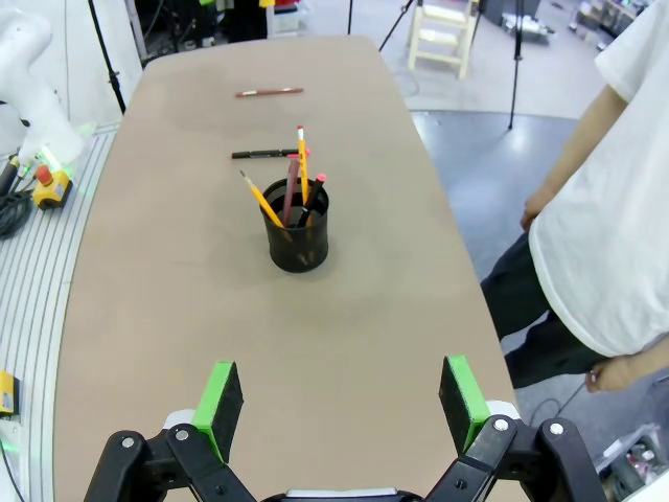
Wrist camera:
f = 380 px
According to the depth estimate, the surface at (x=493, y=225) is 6 feet from the camera.
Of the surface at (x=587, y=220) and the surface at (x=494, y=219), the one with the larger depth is the surface at (x=494, y=219).
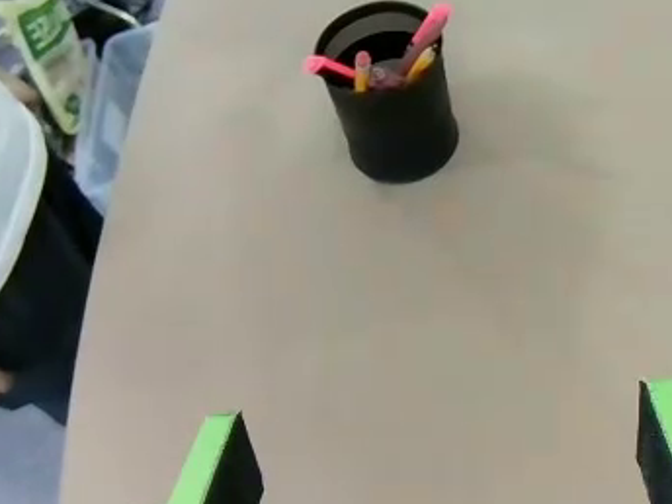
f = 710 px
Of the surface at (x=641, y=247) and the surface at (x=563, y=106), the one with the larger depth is the surface at (x=563, y=106).
